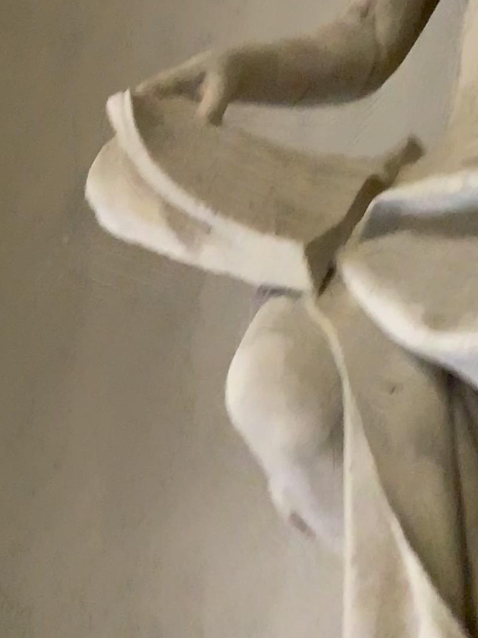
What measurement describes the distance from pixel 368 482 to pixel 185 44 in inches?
79.3

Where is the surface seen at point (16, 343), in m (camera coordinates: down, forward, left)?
(0.06, 2.56, 0.59)

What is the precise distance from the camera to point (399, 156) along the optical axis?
165cm

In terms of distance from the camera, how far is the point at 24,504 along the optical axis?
2.47m

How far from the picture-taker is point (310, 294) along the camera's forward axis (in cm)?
138

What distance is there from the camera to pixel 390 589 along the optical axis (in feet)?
3.99

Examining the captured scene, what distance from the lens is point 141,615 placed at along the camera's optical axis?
2497 mm

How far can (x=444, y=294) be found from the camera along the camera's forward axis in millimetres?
1188

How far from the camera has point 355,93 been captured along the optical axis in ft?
6.94

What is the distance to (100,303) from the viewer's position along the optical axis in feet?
8.77

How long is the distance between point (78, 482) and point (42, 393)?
10.0 inches

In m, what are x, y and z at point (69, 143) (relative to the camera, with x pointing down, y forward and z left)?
(-0.51, 2.78, 0.49)

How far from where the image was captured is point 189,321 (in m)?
2.71

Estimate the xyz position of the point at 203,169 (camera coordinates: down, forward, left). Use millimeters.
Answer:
(-245, 1563, 58)

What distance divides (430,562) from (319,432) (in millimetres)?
257
